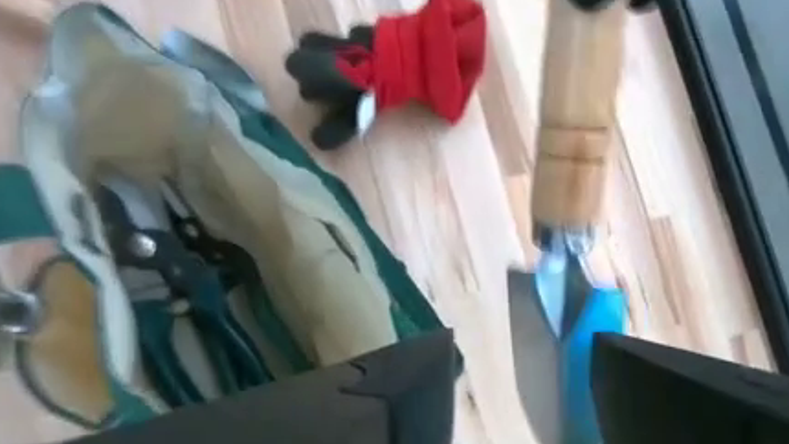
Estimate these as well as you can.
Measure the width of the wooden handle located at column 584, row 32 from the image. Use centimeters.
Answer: 1.7 cm or so.
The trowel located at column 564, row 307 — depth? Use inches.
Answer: The depth is 5.9 in.
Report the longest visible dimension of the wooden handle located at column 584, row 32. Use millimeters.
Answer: Estimated 48 mm.
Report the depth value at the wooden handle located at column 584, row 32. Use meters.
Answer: Estimated at 0.129 m.
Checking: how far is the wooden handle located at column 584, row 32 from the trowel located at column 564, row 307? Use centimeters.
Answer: Approximately 6.4 cm.
